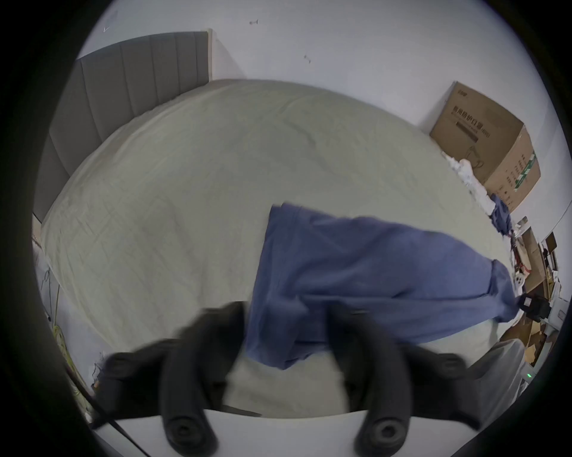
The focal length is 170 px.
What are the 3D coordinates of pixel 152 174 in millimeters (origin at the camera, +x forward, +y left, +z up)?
(208, 216, 88)

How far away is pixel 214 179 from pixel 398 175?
0.36 metres

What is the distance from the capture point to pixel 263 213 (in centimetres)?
19.5

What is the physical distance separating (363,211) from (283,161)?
143 millimetres

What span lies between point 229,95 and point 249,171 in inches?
19.51

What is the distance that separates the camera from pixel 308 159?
26.8 cm

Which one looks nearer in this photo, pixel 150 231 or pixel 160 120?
pixel 150 231

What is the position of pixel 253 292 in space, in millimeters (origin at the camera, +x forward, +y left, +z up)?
(143, 30, -57)

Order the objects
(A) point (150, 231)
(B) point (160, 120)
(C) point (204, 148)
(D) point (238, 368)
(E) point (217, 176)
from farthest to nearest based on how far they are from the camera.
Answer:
(B) point (160, 120) → (C) point (204, 148) → (E) point (217, 176) → (A) point (150, 231) → (D) point (238, 368)

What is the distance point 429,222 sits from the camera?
0.788 ft

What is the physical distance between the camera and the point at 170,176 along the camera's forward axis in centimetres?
21.0

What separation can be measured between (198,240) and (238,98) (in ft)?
1.75

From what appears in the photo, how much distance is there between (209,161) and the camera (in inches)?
9.27

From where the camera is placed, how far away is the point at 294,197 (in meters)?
0.22

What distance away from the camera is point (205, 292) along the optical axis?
137 mm

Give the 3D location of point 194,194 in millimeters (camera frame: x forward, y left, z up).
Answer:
(197, 121, 46)

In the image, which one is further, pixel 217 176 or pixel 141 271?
pixel 217 176

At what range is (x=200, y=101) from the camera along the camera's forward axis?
0.42m

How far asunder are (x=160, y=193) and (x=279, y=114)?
34.3cm

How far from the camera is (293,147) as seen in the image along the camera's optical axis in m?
0.28

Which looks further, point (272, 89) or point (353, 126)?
point (272, 89)

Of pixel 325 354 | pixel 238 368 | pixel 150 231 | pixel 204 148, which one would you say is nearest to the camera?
pixel 238 368

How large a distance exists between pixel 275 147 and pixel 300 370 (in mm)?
315
